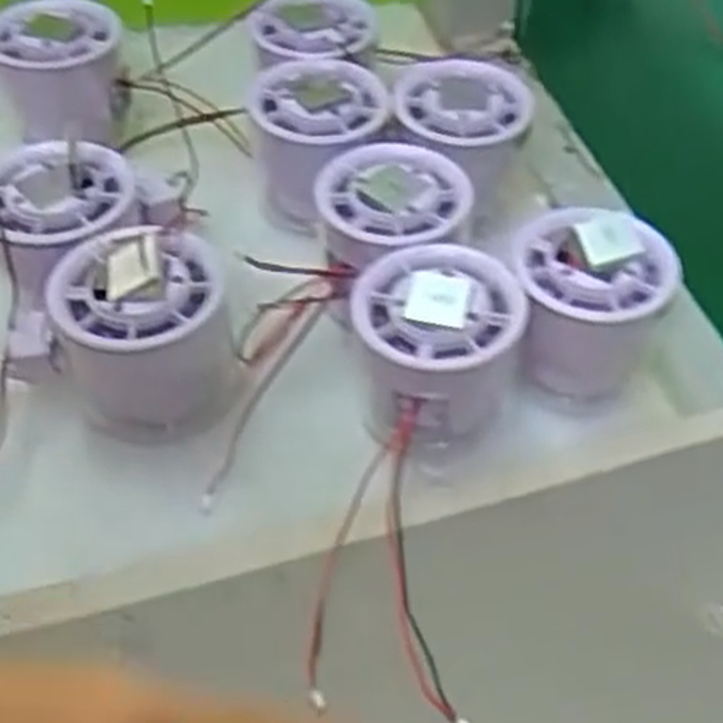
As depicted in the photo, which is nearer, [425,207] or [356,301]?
[356,301]

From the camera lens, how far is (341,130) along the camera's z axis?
1.389 ft

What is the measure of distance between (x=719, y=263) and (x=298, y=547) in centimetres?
70.2

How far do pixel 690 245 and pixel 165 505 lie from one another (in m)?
0.690

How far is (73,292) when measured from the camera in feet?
1.179

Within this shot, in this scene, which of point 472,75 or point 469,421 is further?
point 472,75

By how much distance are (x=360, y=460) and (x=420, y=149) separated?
126 millimetres

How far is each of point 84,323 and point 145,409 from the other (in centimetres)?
5.0

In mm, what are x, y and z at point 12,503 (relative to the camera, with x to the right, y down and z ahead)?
(-115, 47, 360)

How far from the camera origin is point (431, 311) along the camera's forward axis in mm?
348

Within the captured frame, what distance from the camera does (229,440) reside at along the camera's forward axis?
1.268 feet

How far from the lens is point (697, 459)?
0.366m

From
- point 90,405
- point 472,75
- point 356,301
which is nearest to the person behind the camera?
point 356,301

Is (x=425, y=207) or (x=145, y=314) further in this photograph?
(x=425, y=207)

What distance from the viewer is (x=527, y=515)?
1.162ft

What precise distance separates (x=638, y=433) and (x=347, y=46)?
0.689 ft

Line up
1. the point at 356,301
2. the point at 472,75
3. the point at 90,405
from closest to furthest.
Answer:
1. the point at 356,301
2. the point at 90,405
3. the point at 472,75

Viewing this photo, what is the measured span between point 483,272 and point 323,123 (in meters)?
0.106

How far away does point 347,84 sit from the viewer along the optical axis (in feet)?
1.422

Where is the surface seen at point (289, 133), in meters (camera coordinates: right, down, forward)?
(-0.029, -0.092, 0.426)

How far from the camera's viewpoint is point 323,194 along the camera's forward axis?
1.307 ft

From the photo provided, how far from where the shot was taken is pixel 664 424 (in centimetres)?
38.0

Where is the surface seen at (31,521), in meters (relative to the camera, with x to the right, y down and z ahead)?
(-0.108, 0.052, 0.357)
